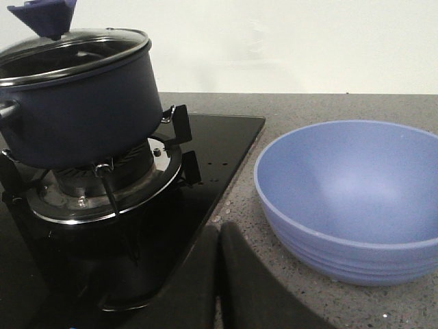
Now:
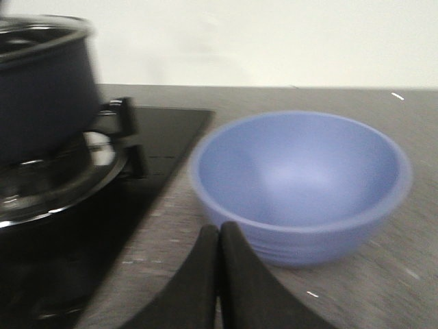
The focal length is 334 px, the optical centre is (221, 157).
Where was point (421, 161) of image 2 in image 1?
out of view
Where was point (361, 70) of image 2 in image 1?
[423, 76]
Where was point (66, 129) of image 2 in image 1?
[131, 136]
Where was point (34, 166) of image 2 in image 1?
[100, 170]
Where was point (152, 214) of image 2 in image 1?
[213, 220]
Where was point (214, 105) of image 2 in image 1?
[265, 112]
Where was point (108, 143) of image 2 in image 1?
[163, 149]
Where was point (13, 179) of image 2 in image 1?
[80, 181]
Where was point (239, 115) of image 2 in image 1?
[292, 123]
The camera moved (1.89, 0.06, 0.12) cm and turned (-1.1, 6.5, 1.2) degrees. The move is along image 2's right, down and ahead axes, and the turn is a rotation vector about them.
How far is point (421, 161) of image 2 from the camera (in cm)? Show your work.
In image 1: out of view, so can't triangulate
Depth ≈ 34.4 cm
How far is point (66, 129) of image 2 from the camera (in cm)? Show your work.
In image 1: (131, 136)
Lens distortion: small
Corrected for the turn = (131, 136) rotated by (1.1, -6.5, -1.2) degrees = (88, 131)
Shift in x = 88 − 66 = 22 px
Pixels from centre = 88 − 221 = -133 px
Depth = (focal length × move right − pixels from centre × move ahead) ÷ shift = (334 × 1.89 − (-133) × 0.12) ÷ 22 = (631.26 − (-15.96)) ÷ 22 = 647.22 ÷ 22 = 29.4 cm
